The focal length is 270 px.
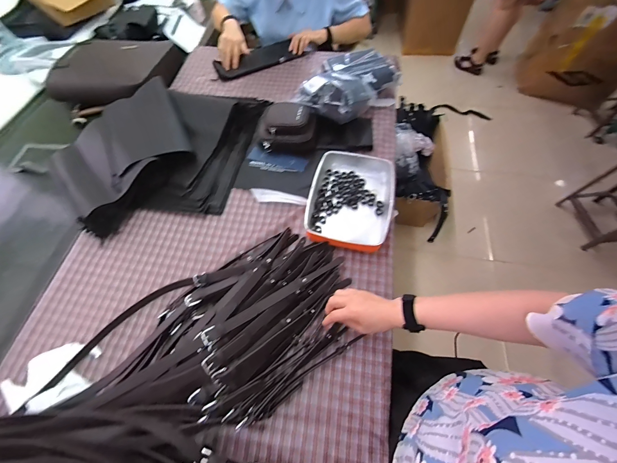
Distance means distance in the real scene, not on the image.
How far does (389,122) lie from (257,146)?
16.19 inches

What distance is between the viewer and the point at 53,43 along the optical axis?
1.071 meters

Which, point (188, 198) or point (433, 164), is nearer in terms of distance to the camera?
point (188, 198)

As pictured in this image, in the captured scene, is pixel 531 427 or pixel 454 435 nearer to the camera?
pixel 531 427

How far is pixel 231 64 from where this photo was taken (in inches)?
38.78

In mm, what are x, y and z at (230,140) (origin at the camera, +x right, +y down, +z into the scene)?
(-231, -269, 812)

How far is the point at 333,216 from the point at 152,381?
0.508 meters

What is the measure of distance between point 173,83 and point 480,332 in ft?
3.769

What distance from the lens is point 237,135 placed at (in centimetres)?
82.5

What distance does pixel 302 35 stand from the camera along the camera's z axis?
3.309 feet

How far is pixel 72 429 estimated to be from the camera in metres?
0.455

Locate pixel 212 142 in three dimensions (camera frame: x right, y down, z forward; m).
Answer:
(-0.275, -0.253, 0.780)

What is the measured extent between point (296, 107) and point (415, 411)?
729 mm

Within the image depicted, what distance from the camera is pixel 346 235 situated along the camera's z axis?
0.669 m

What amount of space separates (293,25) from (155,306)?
1.108m

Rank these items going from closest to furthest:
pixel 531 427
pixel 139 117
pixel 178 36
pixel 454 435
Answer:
pixel 531 427, pixel 454 435, pixel 139 117, pixel 178 36

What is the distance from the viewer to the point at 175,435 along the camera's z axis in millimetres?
445

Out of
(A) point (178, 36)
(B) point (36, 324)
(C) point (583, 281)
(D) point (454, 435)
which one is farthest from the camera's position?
(C) point (583, 281)

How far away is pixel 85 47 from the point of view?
94.1cm

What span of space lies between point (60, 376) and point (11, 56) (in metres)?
1.208

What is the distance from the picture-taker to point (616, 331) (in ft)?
0.786

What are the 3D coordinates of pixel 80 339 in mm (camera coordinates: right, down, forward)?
(-488, 231, 585)

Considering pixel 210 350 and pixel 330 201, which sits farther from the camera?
pixel 330 201
